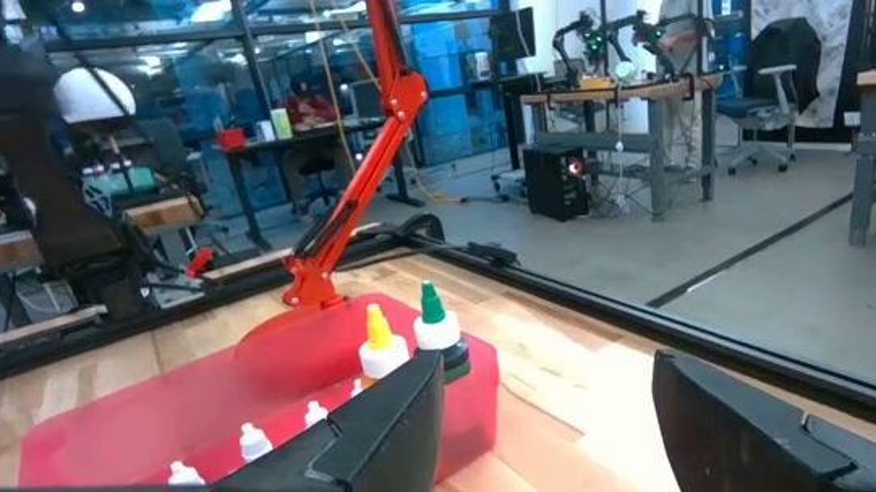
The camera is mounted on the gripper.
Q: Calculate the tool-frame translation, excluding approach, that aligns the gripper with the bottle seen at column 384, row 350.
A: 8.1 cm left; 8.0 cm down
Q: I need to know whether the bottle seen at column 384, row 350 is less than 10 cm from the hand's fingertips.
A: no
